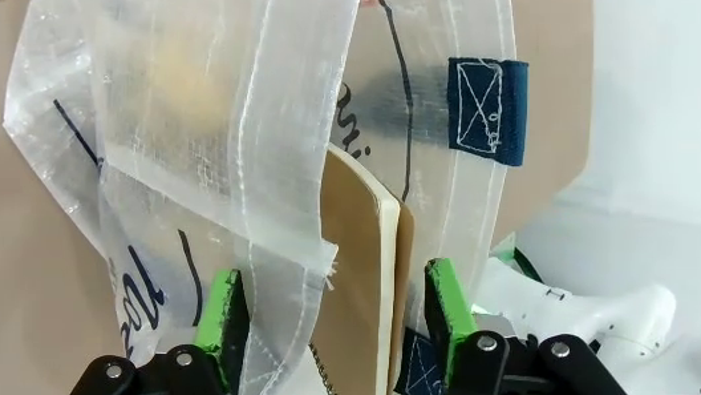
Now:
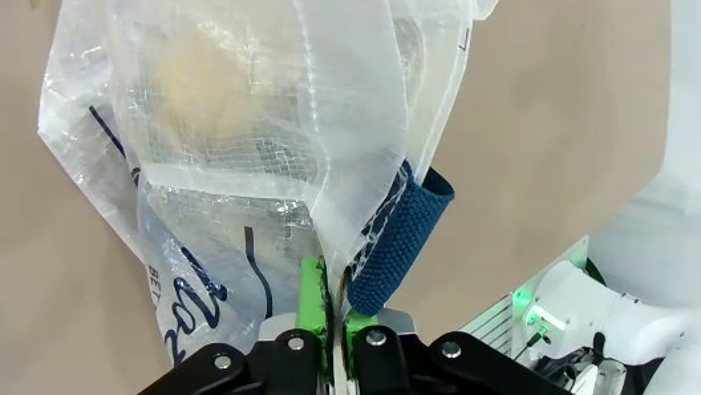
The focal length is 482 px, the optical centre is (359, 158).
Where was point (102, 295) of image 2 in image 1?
[63, 293]
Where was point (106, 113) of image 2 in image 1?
[71, 106]
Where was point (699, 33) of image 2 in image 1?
[619, 40]
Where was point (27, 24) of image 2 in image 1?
out of view
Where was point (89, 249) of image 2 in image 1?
[51, 245]
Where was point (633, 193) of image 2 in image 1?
[559, 190]
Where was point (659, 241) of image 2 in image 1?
[583, 239]
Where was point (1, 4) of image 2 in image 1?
out of view
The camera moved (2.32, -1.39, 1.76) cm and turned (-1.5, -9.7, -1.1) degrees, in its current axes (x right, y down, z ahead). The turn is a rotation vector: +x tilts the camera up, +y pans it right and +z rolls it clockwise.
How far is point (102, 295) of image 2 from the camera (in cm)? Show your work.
Match in image 1: (63, 293)
Lens distortion: too large to triangulate
Depth by eye ~ 28.7 cm
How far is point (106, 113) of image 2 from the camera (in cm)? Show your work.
Match in image 1: (71, 106)
Lens distortion: too large to triangulate
Depth by eye ~ 26.3 cm
